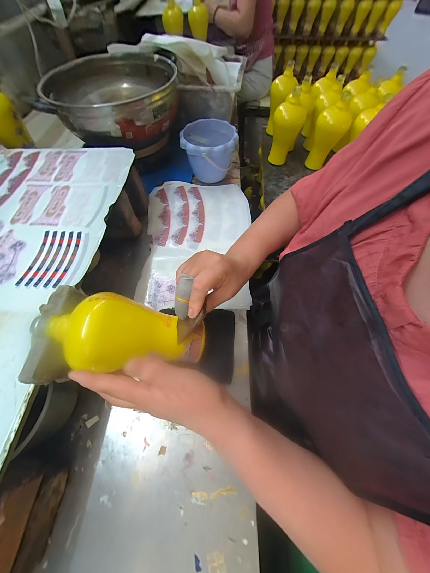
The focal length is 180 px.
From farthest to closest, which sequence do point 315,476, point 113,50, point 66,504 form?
point 113,50 > point 66,504 > point 315,476

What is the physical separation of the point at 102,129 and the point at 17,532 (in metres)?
0.682

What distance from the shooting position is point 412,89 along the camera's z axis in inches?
6.68

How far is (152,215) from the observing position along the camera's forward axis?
52.1 centimetres

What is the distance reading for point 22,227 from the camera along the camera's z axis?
339 mm

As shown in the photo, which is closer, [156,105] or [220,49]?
[156,105]

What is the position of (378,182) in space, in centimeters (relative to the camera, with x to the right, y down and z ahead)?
(16.5, -10.4, 18.5)

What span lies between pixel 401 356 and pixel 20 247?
1.767 ft

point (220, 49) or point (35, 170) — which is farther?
point (220, 49)

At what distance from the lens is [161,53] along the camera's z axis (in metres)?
0.505

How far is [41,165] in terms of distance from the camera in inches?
16.40

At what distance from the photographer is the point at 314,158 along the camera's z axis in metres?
0.706

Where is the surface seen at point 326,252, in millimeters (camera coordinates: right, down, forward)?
(131, -41, 218)

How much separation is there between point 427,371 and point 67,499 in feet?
1.592

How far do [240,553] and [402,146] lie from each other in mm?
514

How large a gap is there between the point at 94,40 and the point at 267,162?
877mm

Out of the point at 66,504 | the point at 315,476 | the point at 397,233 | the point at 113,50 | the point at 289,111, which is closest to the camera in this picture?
the point at 397,233

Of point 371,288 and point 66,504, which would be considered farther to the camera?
point 66,504

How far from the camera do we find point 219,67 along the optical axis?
59.6 cm

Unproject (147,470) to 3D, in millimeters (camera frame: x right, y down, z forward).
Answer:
(-105, 289, 289)

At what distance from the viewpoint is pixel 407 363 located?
153mm

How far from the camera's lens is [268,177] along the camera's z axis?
2.346ft

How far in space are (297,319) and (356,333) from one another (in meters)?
0.069
